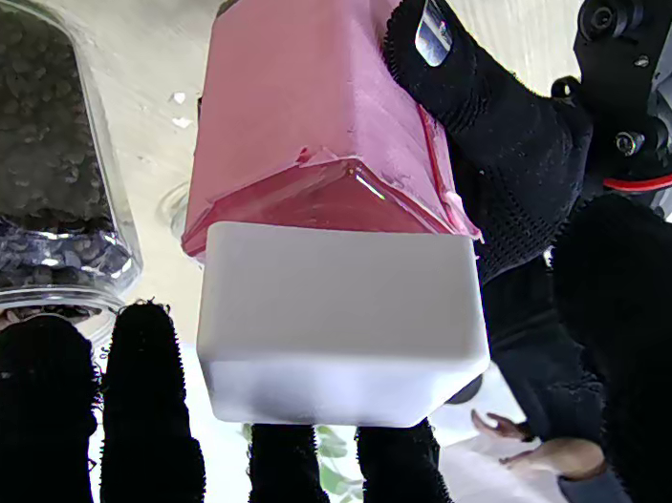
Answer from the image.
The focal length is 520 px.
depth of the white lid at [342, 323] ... 88mm
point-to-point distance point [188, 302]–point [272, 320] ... 619mm
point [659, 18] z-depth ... 193mm
